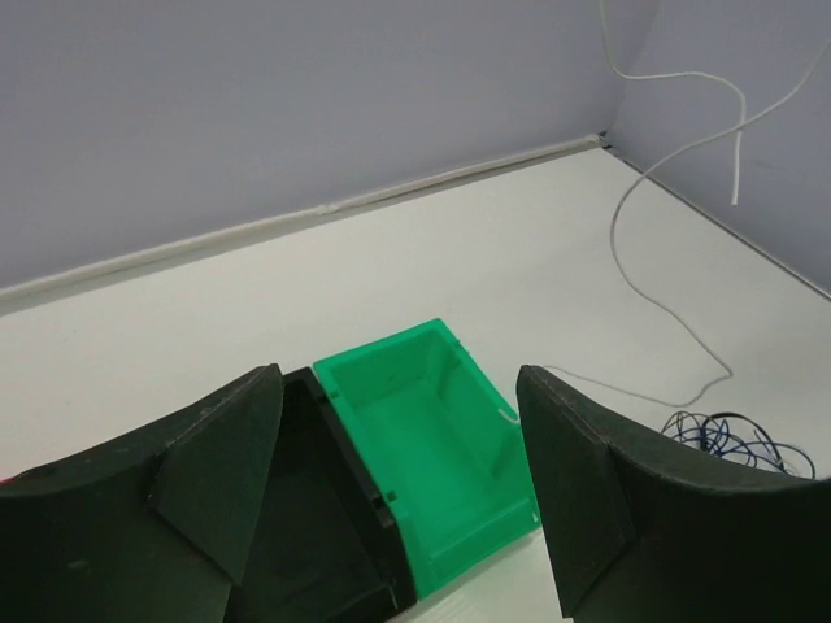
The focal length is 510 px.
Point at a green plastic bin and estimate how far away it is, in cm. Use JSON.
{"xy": [431, 428], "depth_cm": 45.4}
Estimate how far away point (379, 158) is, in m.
0.671
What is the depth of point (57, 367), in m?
0.456
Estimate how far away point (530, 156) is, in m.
0.813
